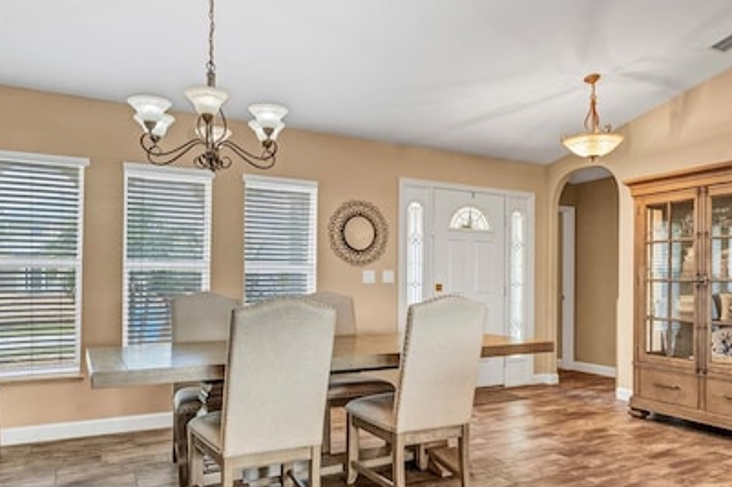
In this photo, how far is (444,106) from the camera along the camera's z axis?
187 inches

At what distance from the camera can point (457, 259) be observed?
5.77 meters

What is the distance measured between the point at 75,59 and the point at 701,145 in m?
4.72

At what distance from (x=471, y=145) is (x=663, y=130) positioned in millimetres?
1690

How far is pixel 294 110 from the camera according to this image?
4.63 meters

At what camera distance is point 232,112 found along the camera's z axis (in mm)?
4652

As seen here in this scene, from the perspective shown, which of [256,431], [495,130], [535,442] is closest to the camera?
[256,431]

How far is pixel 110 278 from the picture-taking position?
14.1 ft

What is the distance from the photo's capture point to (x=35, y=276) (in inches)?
162

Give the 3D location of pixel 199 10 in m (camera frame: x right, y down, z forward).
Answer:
(-0.91, -1.28, 3.34)

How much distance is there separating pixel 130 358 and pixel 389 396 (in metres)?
1.32

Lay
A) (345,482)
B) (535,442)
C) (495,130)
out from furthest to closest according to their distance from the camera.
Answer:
(495,130) > (535,442) > (345,482)

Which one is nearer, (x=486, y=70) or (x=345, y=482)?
(x=345, y=482)

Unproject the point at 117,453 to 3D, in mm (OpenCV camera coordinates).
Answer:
(-1607, 1370, 3740)

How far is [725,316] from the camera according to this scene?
413 cm

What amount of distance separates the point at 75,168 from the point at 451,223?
3303mm

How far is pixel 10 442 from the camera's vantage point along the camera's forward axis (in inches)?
156

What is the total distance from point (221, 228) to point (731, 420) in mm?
4086

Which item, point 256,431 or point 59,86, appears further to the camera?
point 59,86

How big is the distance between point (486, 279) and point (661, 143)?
204 centimetres

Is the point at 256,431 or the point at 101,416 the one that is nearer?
the point at 256,431

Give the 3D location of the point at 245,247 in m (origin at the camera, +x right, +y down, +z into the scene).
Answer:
(-0.98, 0.04, 4.78)

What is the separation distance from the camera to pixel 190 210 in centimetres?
459
